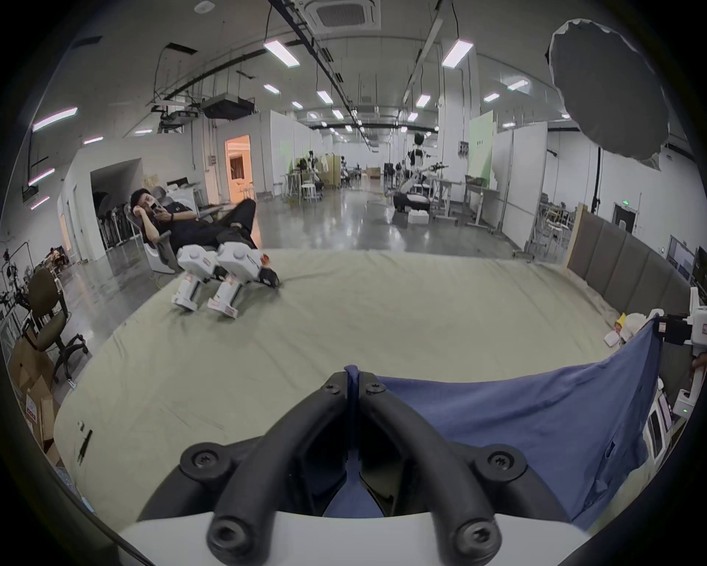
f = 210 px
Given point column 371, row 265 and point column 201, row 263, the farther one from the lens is point column 371, row 265.
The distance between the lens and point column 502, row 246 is 2439 mm.
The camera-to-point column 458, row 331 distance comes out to 484 mm.
